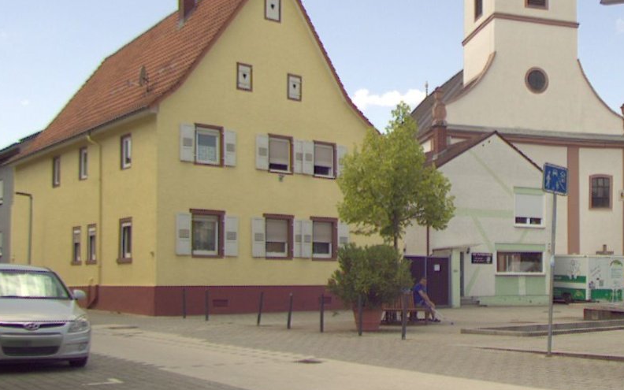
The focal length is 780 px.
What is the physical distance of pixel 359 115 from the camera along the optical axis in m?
31.5

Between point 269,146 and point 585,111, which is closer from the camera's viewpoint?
point 269,146

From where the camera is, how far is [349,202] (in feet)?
72.9

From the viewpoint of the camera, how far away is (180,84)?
90.3 ft

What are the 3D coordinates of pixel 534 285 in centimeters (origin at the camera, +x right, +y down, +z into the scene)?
(1099, 429, 3749)

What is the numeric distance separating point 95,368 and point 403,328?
31.0 feet

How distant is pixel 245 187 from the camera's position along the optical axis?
28.5m

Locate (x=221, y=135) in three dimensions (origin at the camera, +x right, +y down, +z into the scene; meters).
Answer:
(-3.07, -1.94, 28.19)

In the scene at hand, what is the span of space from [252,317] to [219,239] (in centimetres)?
390

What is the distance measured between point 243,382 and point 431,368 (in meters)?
2.97

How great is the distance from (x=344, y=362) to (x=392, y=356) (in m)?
1.14

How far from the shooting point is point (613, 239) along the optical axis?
56.4 metres

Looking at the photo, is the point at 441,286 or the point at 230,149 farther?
the point at 441,286

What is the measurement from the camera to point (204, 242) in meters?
28.1

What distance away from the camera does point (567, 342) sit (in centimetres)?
1438

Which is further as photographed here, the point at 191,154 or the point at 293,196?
the point at 293,196

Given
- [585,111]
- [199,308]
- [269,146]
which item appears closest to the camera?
[199,308]

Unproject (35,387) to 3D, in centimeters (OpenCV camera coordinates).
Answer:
(-323, 219, 964)

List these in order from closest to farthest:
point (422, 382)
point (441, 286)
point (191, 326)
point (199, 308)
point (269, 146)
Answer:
point (422, 382), point (191, 326), point (199, 308), point (269, 146), point (441, 286)

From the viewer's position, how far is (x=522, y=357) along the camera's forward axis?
40.7ft

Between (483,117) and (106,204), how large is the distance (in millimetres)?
32892

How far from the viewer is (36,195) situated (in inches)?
1465

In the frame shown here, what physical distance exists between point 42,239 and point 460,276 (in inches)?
722
